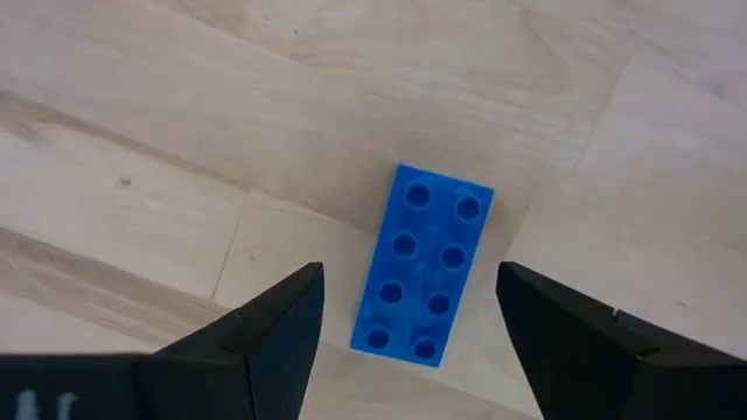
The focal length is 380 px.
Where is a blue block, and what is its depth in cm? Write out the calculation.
Pixel: (437, 204)
Opposite edges: (396, 359), (446, 176)
Apparent size = sqrt((446 - 396)^2 + (359 - 176)^2) = 190 px
True size ≈ 6.4 cm
Distance = focal length * true size / apparent size = 380 * 6.4 / 190 = 12.8 cm
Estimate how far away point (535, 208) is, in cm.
13.8
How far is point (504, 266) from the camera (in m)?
0.104
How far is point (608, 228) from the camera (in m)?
0.140
